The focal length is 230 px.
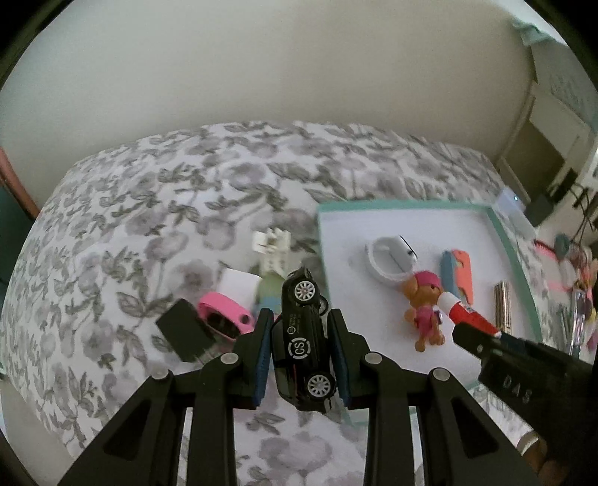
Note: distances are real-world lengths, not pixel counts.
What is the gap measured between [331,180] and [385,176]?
8.5cm

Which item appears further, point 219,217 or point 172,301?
point 219,217

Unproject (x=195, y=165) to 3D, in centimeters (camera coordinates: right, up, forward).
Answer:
(-18.5, 16.5, 36.0)

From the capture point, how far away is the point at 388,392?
59mm

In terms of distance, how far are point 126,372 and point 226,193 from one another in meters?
0.277

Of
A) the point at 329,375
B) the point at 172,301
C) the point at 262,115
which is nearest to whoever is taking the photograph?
the point at 329,375

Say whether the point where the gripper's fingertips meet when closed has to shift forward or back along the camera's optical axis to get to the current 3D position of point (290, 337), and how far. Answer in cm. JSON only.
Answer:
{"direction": "back", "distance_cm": 3.2}

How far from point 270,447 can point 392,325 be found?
17.4 cm

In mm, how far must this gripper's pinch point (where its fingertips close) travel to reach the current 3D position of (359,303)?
120

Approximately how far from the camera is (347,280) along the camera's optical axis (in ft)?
0.803

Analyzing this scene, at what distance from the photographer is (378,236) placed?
270 mm

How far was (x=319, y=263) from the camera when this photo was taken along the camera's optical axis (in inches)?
10.22

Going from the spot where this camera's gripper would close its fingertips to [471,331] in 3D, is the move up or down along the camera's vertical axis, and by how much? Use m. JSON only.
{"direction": "down", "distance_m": 0.020}

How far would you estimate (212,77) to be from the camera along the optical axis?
361 millimetres

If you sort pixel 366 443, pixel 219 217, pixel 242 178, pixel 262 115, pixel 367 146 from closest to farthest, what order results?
pixel 366 443 → pixel 219 217 → pixel 242 178 → pixel 367 146 → pixel 262 115

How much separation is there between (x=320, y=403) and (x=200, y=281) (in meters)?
0.205

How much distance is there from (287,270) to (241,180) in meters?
0.163

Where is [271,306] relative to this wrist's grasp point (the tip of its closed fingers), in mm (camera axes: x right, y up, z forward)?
(-24, -9, 73)

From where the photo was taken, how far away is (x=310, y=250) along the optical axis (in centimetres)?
26.8

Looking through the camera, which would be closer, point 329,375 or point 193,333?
point 329,375

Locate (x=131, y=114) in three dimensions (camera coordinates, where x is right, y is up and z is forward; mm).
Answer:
(-444, 382, 401)

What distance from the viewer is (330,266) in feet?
0.831

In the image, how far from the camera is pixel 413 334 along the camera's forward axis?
211 mm

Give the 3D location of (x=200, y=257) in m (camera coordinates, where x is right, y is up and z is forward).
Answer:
(-0.119, 0.000, 0.264)

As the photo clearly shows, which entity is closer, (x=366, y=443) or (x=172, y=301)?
(x=366, y=443)

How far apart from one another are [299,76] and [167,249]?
417mm

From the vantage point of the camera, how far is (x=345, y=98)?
401 mm
